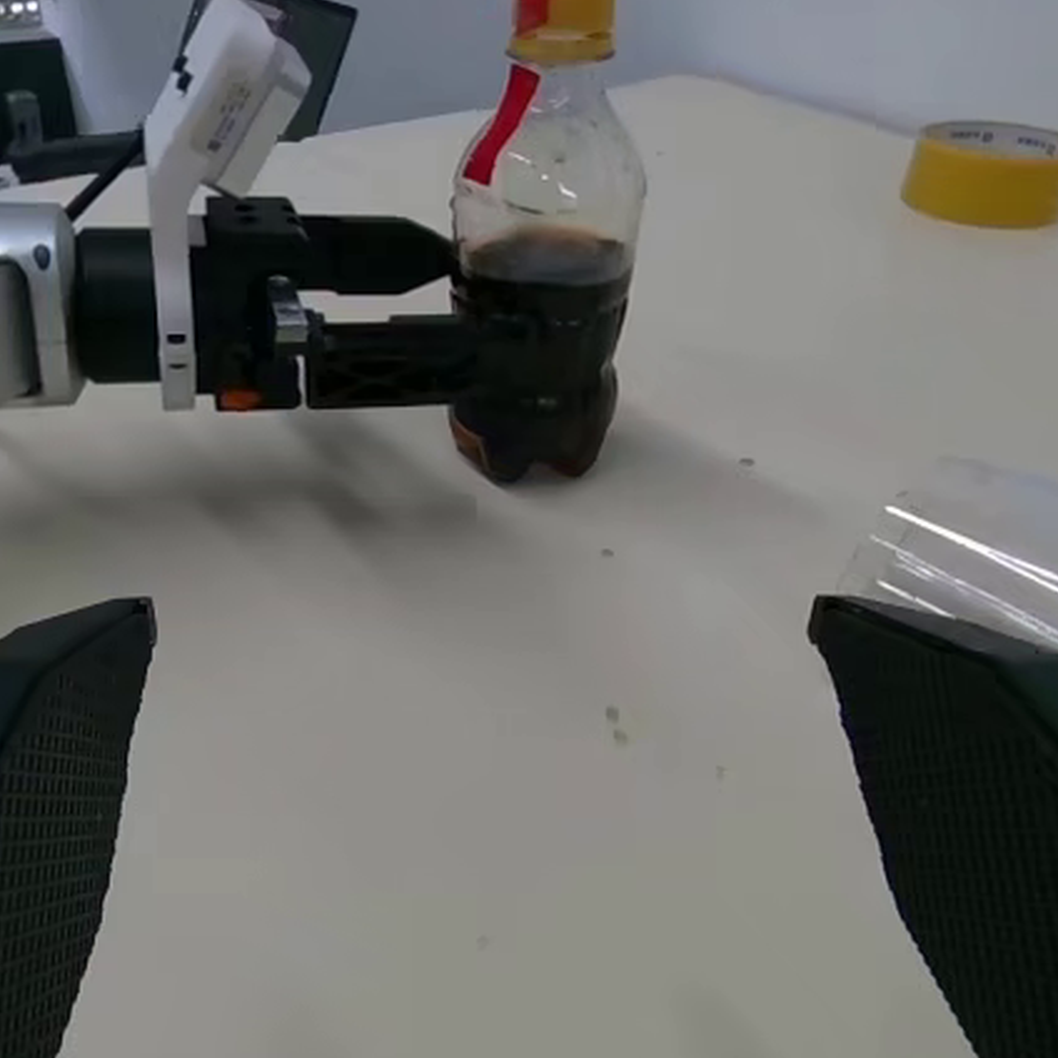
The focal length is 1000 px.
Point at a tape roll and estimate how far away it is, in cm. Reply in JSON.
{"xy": [976, 173], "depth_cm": 56.4}
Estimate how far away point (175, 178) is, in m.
0.28
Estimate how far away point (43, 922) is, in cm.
7.2
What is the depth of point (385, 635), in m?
0.30
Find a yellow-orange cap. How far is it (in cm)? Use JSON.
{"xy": [565, 11], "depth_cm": 27.7}
